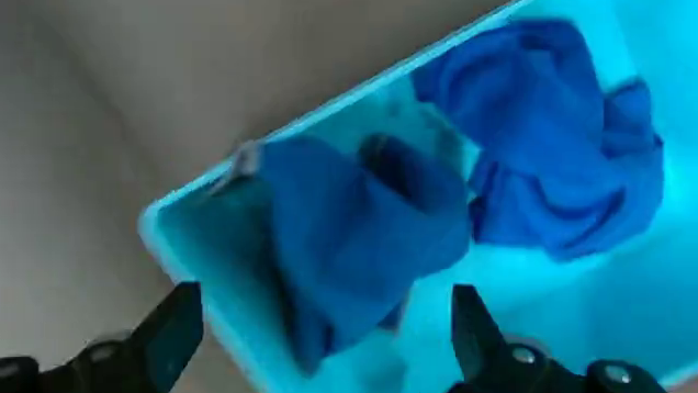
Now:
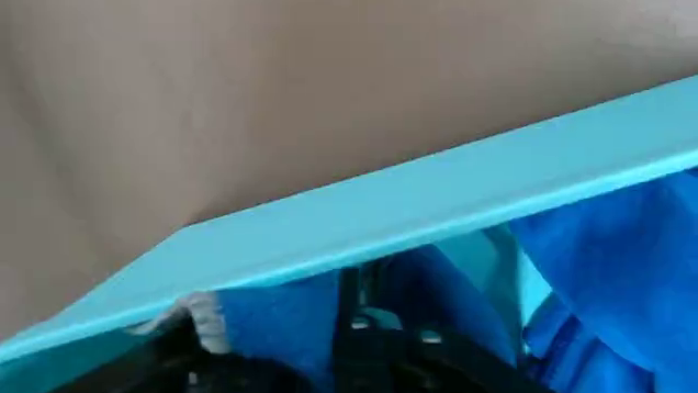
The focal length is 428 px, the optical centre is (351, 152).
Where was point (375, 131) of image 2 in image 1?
[336, 67]
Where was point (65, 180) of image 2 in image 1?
[128, 145]
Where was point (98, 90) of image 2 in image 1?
[140, 76]
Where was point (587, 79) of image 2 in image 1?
[469, 4]
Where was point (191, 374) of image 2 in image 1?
on the gripper
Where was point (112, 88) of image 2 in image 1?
[150, 72]
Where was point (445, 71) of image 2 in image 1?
[374, 17]
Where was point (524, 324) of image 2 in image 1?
[466, 180]
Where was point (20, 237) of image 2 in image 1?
[103, 193]
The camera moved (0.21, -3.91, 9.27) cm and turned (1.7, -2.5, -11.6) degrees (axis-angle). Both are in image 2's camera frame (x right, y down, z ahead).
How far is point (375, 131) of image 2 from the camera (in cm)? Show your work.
Match in image 1: (336, 67)
Lens distortion: small
With the camera's turn undone = (336, 67) rotated by (-1.7, 2.5, 11.6) degrees = (371, 81)
Shift in y = 81 - 131 = -50 px
Pixels from centre = 81 - 152 = -71 px
Depth = (focal length * move down - pixels from centre * move ahead) / shift = (428 * (-3.91) - (-71) * 9.27) / (-50) = (-1673.48 - (-658.17)) / (-50) = -1015.31 / (-50) = 20.3 cm
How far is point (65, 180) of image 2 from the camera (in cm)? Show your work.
Match in image 1: (128, 145)
Lens distortion: small
With the camera's turn undone = (128, 145) rotated by (-1.7, 2.5, 11.6) degrees = (156, 116)
Shift in x = 156 - 65 = 91 px
Pixels from centre = 156 - 351 = -195 px
Depth = (focal length * move right - pixels from centre * move ahead) / shift = (428 * 0.21 - (-195) * 9.27) / 91 = (89.88 - (-1807.65)) / 91 = 1897.53 / 91 = 20.9 cm
